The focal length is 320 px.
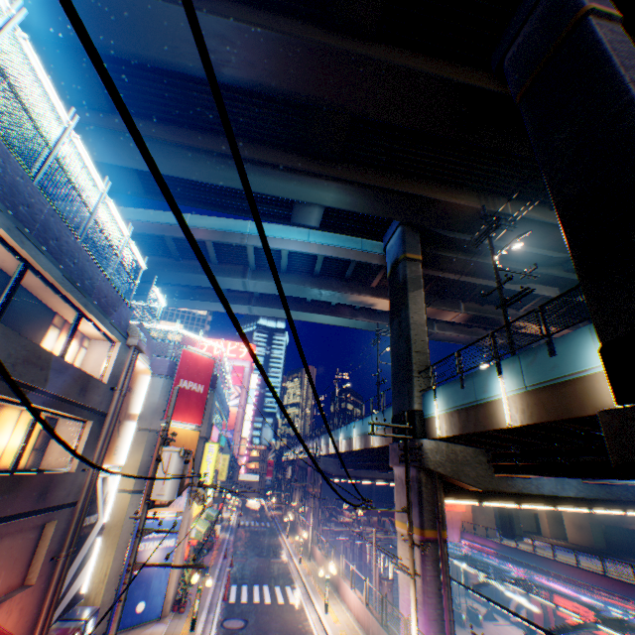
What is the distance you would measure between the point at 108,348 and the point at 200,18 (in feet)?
47.0

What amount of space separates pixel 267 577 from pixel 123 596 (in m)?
17.8

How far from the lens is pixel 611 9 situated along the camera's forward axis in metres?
10.8

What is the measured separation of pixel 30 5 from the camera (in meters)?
13.5

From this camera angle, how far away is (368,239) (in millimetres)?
27719

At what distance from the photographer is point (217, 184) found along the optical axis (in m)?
21.4

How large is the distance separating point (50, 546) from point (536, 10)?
85.3 feet

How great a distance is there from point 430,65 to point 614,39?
7228mm

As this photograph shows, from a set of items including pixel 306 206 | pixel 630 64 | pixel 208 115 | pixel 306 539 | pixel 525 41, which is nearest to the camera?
pixel 630 64

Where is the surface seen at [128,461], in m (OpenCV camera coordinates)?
(-9.99, 7.63, 16.78)

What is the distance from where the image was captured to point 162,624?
15594 millimetres

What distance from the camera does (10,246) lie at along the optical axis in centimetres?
702

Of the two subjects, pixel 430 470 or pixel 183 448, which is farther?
pixel 430 470

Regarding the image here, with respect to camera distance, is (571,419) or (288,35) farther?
(288,35)

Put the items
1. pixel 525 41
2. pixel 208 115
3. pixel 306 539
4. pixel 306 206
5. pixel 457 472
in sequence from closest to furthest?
pixel 525 41, pixel 457 472, pixel 208 115, pixel 306 206, pixel 306 539

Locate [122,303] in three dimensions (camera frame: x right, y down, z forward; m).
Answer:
(-7.55, -0.56, 12.29)

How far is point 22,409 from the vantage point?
30.3ft

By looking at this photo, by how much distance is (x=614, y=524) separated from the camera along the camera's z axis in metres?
44.2

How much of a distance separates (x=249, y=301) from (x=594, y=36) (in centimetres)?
3073

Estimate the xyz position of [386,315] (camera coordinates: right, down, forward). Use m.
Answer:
(8.12, -0.29, 37.41)

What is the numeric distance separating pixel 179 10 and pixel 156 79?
5001 mm

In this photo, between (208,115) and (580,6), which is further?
(208,115)

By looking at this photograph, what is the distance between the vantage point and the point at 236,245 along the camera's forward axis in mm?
28375
